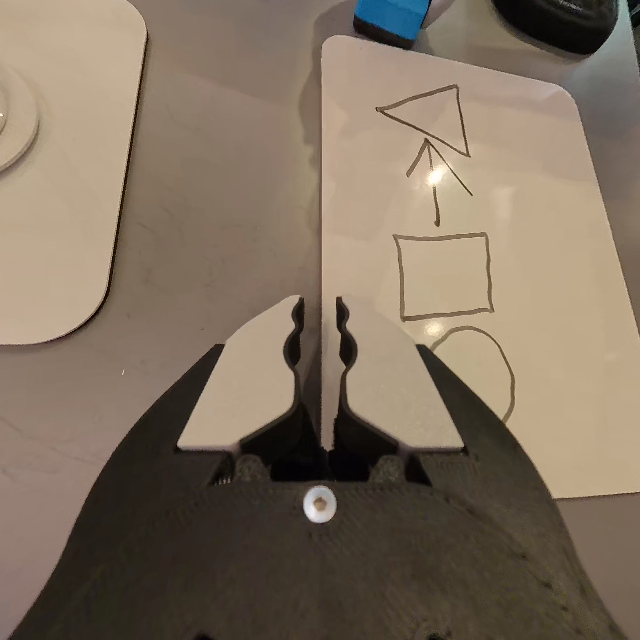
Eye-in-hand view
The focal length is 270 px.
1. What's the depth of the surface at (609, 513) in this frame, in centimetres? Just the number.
15.9
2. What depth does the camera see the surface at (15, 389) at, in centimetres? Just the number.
12.1
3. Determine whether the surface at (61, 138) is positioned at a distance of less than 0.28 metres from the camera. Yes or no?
yes
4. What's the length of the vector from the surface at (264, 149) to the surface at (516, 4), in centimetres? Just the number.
28.0
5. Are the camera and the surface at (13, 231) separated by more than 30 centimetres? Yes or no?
no
